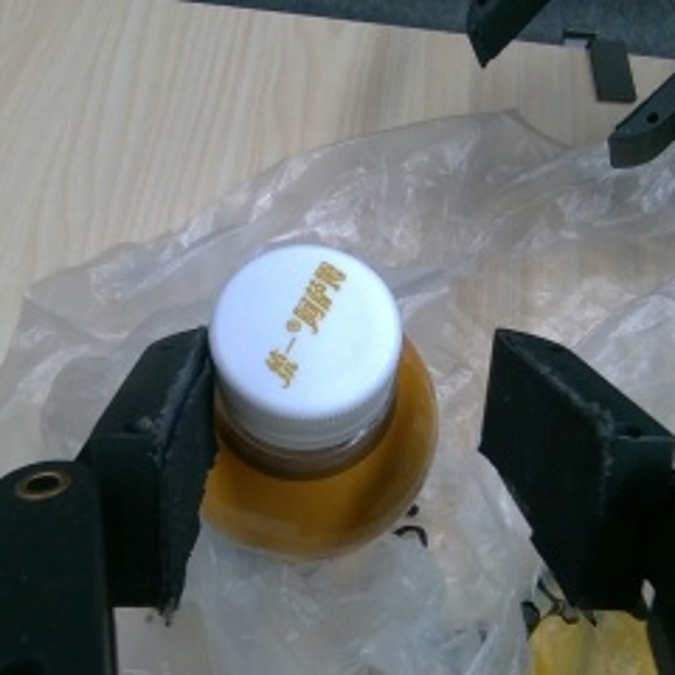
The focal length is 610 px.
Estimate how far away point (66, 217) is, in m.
0.302
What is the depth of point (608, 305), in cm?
27.8
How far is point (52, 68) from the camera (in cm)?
34.3
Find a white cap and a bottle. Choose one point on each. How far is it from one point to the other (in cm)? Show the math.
White cap: pixel (307, 319), depth ≈ 8.2 cm
Bottle: pixel (324, 389), depth ≈ 8.2 cm
Gap across the image ≈ 1.0 cm
Depth gap = 8.2 − 8.2 = 0.0 cm
Straight-line distance = √(gap across the image² + depth gap²) = √(1.0² + 0.0²) = 1.0 cm
